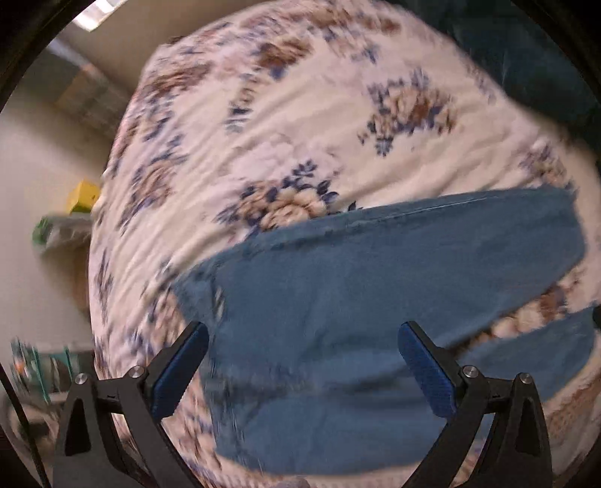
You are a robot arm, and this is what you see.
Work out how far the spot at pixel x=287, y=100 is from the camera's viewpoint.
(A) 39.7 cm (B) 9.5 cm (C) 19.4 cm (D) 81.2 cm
A
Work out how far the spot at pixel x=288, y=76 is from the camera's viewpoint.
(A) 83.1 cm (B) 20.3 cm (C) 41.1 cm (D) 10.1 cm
C
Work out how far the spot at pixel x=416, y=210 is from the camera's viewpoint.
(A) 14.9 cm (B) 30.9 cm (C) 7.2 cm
B
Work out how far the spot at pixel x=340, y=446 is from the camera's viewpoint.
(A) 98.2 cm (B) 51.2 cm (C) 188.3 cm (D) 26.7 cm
D
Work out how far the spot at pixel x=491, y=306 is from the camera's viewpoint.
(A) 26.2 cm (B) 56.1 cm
A
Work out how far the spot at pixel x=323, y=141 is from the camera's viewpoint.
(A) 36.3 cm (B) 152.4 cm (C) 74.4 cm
A
